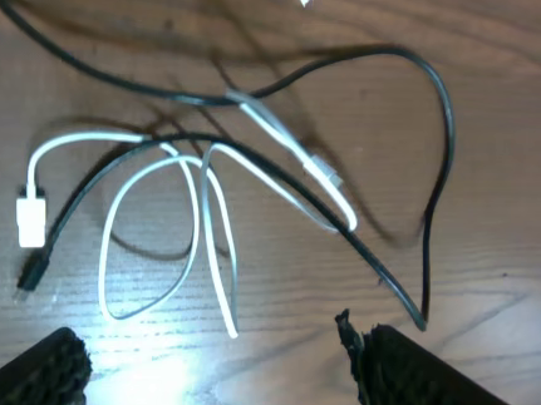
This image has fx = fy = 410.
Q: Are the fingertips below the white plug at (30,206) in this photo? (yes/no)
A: Yes.
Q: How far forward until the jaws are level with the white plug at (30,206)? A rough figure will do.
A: Approximately 12 cm.
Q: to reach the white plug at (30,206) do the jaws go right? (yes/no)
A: No.
